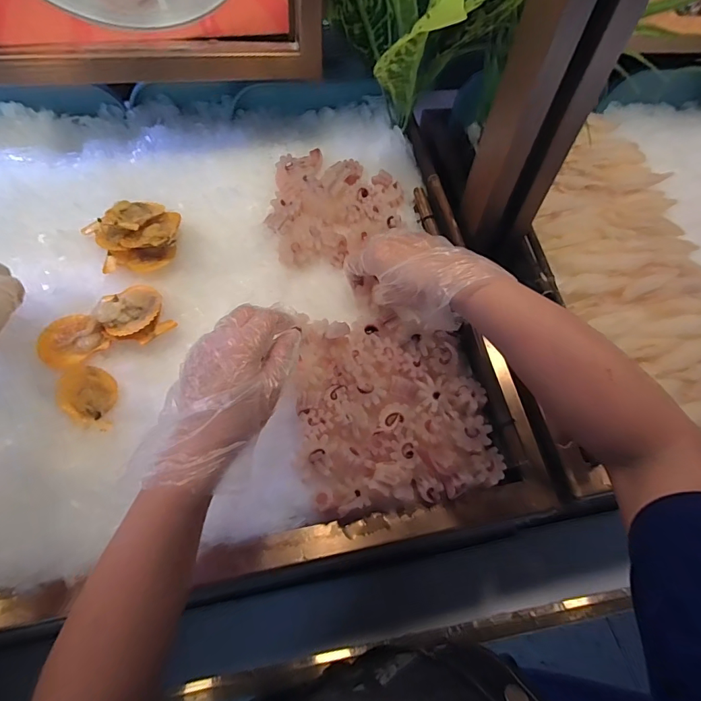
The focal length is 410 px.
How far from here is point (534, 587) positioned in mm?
526

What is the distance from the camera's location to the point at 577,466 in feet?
1.42

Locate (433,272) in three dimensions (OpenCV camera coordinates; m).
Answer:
(0.072, -0.067, 0.354)

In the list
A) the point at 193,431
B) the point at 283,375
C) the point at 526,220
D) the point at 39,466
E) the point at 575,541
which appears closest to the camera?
the point at 193,431

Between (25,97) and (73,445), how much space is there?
449 mm

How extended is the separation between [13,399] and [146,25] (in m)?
0.40

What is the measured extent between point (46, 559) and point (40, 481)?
0.07m

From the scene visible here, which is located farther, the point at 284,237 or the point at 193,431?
the point at 284,237

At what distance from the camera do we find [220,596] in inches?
17.77

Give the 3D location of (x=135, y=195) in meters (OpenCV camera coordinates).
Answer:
(-0.258, -0.186, 0.492)

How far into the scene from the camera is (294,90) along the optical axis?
0.55m

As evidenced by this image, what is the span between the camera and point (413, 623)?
53.3 cm

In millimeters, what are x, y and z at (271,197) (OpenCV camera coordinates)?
(-97, -186, 500)

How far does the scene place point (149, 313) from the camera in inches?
16.59

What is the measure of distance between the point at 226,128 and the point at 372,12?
0.733ft

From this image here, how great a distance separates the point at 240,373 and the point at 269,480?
0.15 m

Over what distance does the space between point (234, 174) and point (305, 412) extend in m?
0.32

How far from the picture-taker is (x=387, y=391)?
422 millimetres

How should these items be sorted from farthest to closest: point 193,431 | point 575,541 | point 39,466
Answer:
point 575,541 → point 39,466 → point 193,431

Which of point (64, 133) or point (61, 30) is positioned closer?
point (61, 30)

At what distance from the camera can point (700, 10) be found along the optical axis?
52.6 cm

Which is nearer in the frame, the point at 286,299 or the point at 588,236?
the point at 286,299

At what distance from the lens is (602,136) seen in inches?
24.37
